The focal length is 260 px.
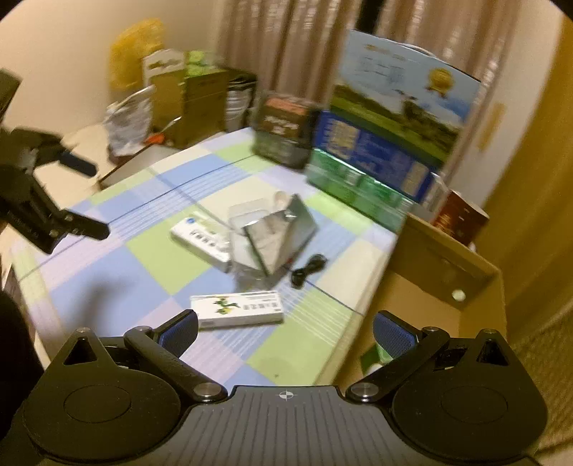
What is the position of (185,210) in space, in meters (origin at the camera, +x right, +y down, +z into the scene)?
(-0.193, -0.075, 0.499)

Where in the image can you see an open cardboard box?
(444,265)

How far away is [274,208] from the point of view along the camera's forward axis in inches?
21.49

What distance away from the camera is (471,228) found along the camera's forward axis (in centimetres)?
42.8

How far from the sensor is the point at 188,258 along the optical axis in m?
0.424

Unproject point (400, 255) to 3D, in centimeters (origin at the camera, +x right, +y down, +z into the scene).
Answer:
(21.1, 1.1, 45.9)

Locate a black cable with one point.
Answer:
(307,270)

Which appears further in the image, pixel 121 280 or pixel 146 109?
pixel 146 109

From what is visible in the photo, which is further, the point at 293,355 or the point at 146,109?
the point at 146,109

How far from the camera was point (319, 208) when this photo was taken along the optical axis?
583 mm

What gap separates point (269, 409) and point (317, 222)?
0.508 meters

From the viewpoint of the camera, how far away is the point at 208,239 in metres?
0.431

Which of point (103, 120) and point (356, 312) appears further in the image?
point (103, 120)

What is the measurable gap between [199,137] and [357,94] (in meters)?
1.039

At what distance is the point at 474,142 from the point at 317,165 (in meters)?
0.913

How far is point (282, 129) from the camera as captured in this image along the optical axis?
0.600m

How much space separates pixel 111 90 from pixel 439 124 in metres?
1.684

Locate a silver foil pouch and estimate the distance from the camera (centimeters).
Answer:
[281, 236], 41.8 centimeters

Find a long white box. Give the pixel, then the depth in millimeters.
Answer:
(237, 309), 350 millimeters

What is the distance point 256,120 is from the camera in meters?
0.615

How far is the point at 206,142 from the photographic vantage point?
693mm
